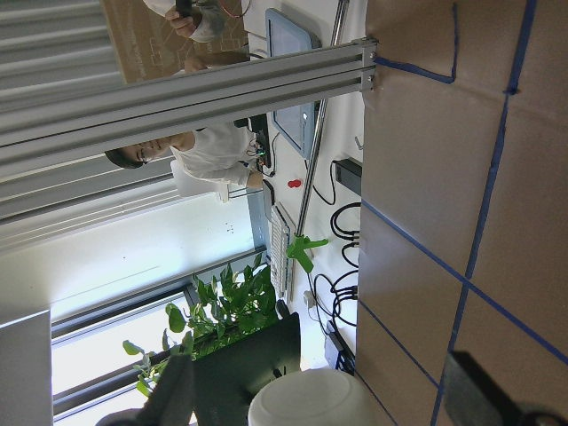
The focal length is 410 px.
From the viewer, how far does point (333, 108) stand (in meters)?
0.851

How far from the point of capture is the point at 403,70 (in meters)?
0.524

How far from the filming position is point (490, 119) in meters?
0.432

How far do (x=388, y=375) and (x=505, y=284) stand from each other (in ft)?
1.416

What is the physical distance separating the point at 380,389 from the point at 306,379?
75.0cm

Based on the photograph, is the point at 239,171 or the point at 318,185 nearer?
the point at 318,185

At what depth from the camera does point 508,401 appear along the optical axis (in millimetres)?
111

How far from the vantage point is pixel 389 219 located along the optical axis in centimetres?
66.0

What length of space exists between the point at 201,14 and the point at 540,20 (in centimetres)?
127.4

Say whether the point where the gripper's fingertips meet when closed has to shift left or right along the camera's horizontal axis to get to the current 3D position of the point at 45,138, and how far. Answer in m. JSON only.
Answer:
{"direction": "left", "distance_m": 0.259}

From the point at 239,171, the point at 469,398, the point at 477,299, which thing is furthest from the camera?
the point at 239,171

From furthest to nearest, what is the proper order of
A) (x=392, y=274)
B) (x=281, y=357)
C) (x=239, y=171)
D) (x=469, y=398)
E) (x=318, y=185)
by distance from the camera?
(x=239, y=171) → (x=281, y=357) → (x=318, y=185) → (x=392, y=274) → (x=469, y=398)

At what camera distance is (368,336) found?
0.862 meters

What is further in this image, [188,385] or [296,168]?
[296,168]

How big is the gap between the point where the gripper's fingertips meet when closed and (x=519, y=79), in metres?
0.360

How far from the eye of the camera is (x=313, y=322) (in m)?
1.363

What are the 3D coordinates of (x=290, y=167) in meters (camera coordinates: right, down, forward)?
(0.013, -0.128, 1.156)

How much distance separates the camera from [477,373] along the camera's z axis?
126mm

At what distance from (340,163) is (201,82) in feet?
1.440

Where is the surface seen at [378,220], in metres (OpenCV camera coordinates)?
(0.155, 0.013, 0.689)

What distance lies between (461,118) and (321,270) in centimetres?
76.4

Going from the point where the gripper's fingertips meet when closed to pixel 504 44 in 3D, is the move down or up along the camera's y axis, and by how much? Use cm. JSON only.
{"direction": "up", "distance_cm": 21.8}

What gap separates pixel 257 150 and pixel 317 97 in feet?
2.549

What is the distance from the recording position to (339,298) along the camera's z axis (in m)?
1.024

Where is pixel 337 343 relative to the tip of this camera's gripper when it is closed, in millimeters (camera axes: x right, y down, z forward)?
(138, 318, 1033)

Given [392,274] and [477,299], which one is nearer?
[477,299]

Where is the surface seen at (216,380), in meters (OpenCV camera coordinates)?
(-0.170, 0.413, 1.018)
